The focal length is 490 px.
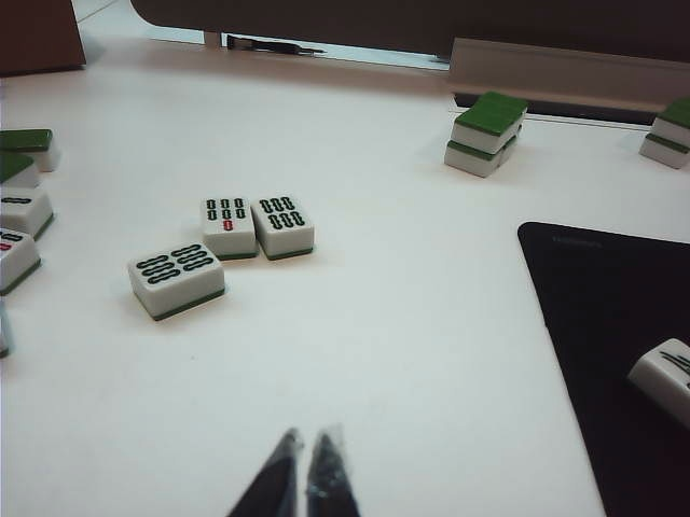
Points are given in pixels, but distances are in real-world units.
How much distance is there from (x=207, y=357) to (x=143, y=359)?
0.03 meters

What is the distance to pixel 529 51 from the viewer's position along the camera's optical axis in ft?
2.13

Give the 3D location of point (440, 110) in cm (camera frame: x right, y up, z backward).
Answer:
(10.4, 18.1, -59.4)

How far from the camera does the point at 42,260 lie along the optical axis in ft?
1.04

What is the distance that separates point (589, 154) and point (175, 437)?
491 millimetres

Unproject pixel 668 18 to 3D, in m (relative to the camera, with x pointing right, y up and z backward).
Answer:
(0.415, 0.318, -0.643)

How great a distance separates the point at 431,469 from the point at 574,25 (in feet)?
2.12

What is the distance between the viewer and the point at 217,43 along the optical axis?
70.6 cm

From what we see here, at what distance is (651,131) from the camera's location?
0.52 meters

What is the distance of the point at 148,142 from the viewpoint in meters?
0.46

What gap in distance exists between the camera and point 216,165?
17.24 inches

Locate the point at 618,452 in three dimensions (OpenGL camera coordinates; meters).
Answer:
(0.127, -0.093, -0.236)

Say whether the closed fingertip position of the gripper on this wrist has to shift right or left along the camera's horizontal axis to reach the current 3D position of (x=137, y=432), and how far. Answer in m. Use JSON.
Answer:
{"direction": "left", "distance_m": 0.090}

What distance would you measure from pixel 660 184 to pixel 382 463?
16.63 inches

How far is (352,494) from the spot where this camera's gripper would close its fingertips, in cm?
13.0

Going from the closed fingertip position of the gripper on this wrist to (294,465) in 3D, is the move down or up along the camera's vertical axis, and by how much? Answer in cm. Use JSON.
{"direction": "down", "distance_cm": 5.4}

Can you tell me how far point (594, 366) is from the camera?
0.914 feet

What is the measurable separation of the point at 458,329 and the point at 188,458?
0.540ft

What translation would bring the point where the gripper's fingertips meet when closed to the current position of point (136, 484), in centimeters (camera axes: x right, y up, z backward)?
(-8.2, -5.7, -11.2)

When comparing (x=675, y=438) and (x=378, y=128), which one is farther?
(x=378, y=128)

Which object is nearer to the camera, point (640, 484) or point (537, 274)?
point (640, 484)

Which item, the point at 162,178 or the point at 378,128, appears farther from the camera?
the point at 378,128

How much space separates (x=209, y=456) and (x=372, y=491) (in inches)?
2.90

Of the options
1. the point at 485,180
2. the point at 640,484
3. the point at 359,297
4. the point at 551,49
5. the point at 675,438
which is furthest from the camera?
the point at 551,49

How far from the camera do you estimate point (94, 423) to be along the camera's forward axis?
228 millimetres

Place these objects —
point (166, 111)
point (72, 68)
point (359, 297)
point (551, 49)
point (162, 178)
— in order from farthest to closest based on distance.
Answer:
1. point (551, 49)
2. point (72, 68)
3. point (166, 111)
4. point (162, 178)
5. point (359, 297)

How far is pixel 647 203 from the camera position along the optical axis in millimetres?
449
